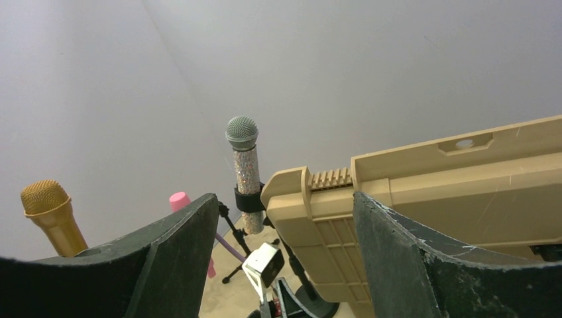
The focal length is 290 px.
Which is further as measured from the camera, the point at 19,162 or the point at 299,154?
the point at 299,154

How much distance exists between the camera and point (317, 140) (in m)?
0.825

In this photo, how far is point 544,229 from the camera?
0.828 ft

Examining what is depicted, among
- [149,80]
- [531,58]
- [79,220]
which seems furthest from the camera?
[149,80]

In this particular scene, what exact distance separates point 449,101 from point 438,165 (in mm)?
392

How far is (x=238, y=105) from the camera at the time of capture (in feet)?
2.945

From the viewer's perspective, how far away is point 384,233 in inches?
4.20

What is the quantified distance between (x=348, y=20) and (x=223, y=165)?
27.64 inches

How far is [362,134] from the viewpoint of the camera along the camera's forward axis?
73.7cm

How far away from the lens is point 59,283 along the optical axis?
53 mm

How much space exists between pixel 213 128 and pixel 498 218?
92.1 centimetres

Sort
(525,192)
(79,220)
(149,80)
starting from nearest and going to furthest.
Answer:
(525,192) < (79,220) < (149,80)

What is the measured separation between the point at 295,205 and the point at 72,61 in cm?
75.7

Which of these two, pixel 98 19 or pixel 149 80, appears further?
pixel 149 80

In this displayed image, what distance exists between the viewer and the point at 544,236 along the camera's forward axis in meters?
0.257

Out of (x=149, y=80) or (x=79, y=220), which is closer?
(x=79, y=220)

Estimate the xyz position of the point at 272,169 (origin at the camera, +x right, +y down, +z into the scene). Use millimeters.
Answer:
(-50, 22, 1007)

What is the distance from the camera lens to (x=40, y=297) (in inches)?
1.95

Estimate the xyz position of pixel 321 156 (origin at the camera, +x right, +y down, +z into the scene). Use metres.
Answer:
(0.104, -0.021, 0.854)

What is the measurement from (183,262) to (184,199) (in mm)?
542

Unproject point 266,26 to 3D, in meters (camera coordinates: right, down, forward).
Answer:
(-0.047, -0.328, 0.686)

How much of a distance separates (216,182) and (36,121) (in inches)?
21.59

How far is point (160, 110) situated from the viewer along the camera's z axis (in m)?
0.907
